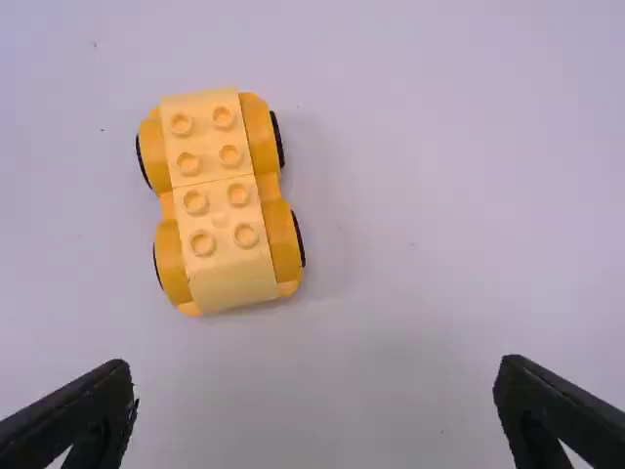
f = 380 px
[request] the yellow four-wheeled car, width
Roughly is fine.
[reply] 52 mm
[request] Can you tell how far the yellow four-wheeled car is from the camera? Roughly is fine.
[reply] 146 mm
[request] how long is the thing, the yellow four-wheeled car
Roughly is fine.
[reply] 89 mm
